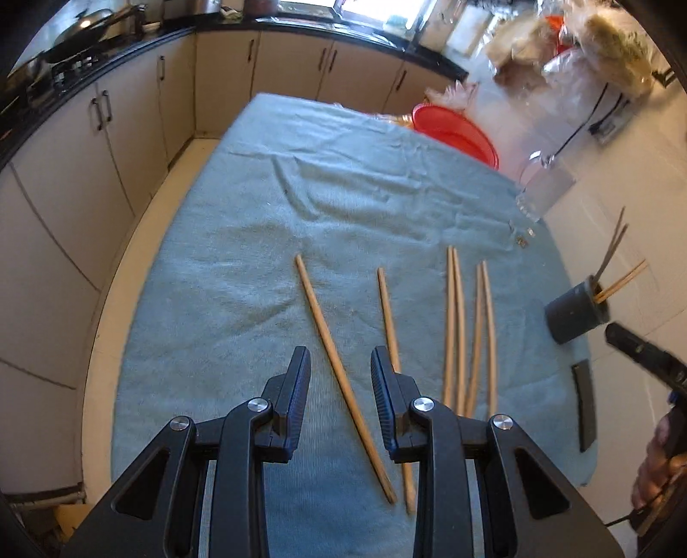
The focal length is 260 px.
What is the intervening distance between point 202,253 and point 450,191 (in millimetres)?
378

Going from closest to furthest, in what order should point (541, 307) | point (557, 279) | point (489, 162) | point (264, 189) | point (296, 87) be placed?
point (264, 189) → point (541, 307) → point (557, 279) → point (489, 162) → point (296, 87)

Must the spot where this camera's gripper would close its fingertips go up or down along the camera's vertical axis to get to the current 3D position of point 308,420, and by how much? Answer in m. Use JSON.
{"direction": "down", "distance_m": 0.067}

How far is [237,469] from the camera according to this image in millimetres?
51

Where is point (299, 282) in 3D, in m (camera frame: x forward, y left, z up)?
(0.237, 0.038, 0.004)

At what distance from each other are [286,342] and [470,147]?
98.8 cm

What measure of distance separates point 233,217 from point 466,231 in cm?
31.4

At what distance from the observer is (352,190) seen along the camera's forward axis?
319mm

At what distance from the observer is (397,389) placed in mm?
88

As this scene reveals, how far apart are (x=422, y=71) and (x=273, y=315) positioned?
4.756ft

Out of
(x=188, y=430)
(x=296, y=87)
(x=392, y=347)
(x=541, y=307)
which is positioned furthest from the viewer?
(x=296, y=87)

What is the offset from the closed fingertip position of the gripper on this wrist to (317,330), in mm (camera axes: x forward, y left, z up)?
(90, 20, -2)

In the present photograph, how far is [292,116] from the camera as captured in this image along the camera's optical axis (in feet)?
1.24

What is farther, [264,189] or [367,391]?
[264,189]

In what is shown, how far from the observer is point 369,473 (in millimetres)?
172

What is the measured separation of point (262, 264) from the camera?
234 mm

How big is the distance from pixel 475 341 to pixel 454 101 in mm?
1194

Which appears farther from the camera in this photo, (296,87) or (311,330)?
(296,87)

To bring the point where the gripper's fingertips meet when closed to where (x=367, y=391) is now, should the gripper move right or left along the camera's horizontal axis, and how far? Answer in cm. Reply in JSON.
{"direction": "right", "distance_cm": 2.2}

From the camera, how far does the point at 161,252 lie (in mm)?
206

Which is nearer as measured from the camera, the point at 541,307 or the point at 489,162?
the point at 541,307

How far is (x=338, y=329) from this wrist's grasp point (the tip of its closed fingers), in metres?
0.10

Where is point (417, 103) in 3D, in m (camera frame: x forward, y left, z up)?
(1.155, -0.424, 1.011)

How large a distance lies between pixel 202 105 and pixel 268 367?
1643 millimetres

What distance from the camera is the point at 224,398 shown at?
171mm

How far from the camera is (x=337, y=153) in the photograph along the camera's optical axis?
13.85 inches

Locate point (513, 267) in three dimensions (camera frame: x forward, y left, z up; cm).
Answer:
(35.6, -27.5, 3.0)
